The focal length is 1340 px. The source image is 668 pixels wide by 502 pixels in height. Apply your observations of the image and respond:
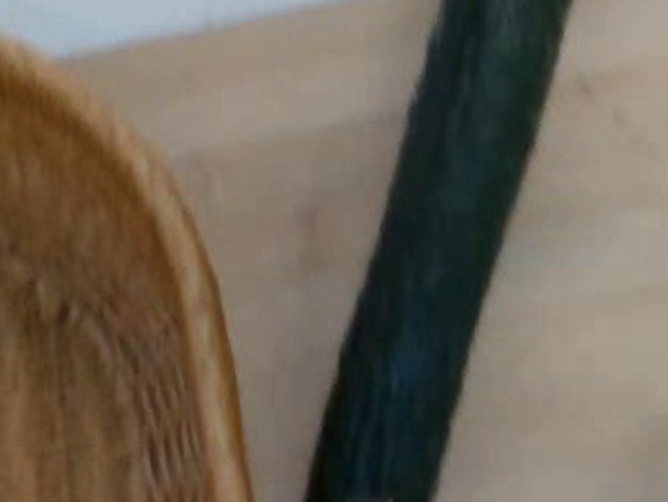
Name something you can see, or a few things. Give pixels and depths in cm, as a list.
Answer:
- dark green cucumber (460, 214): 38.8 cm

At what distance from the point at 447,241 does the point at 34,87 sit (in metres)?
0.123

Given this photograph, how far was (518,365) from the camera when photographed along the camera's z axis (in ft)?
1.323

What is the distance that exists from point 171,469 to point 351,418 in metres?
0.062

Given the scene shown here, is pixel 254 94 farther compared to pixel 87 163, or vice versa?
pixel 254 94

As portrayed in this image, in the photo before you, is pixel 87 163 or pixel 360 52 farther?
pixel 360 52

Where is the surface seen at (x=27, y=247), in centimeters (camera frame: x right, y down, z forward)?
(-9.7, -0.1, 44.0)

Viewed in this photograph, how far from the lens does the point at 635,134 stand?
420 millimetres

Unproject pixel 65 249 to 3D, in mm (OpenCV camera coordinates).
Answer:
(-84, 0, 430)

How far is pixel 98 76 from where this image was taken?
0.473 metres

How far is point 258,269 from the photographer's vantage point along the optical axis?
433 mm

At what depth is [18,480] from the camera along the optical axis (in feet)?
1.375

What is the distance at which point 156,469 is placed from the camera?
0.406 metres

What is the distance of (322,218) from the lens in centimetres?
43.4

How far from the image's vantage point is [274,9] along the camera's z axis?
0.485 meters

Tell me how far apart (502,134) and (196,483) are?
136mm

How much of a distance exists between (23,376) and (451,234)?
14.6 centimetres
